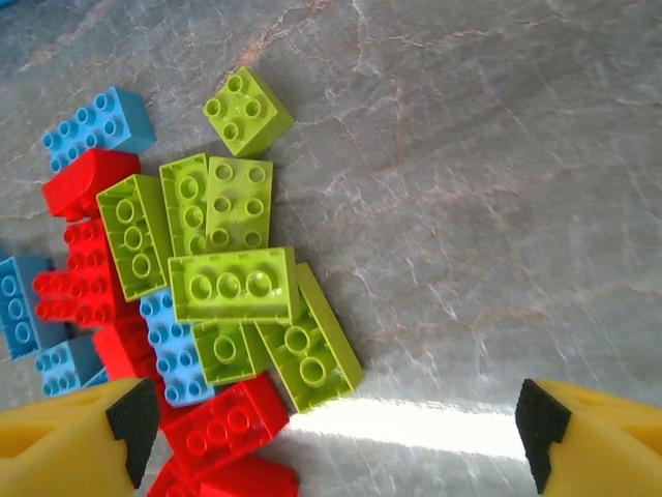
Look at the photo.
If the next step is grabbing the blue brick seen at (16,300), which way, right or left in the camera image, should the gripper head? Left.
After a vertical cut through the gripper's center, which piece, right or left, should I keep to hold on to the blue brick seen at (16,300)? Left.
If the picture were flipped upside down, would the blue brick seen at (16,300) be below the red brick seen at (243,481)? Yes.
